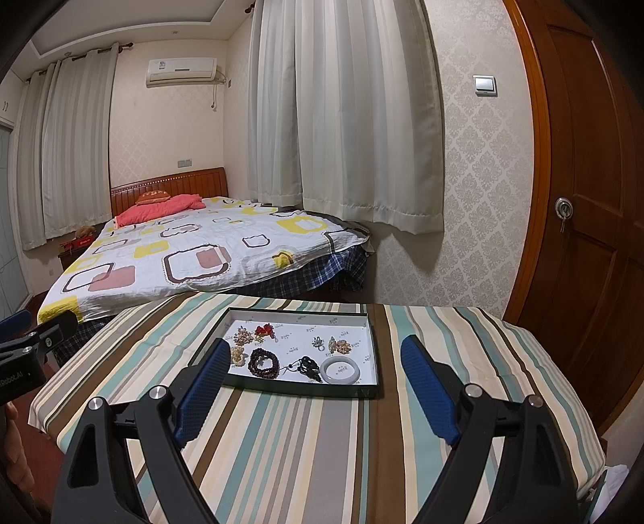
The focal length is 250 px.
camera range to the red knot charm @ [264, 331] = 20.8 in
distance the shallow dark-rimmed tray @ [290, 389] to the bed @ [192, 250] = 30.9 in
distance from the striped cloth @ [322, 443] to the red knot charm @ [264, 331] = 11.4 in
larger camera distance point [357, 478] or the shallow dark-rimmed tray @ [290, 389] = the shallow dark-rimmed tray @ [290, 389]
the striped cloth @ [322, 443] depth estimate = 11.4 in
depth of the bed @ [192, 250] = 36.7 in
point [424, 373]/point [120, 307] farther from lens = point [120, 307]
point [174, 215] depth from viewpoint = 72.3 in
